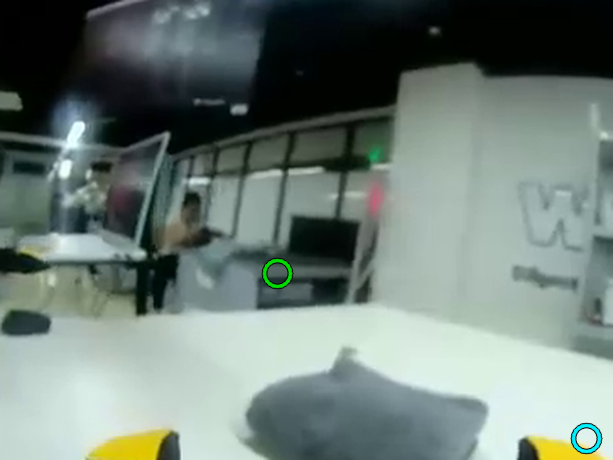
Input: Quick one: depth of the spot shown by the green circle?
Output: about 2501 millimeters
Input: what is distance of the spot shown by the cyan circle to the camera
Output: about 305 millimeters
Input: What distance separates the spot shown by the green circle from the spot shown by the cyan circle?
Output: about 2270 millimeters
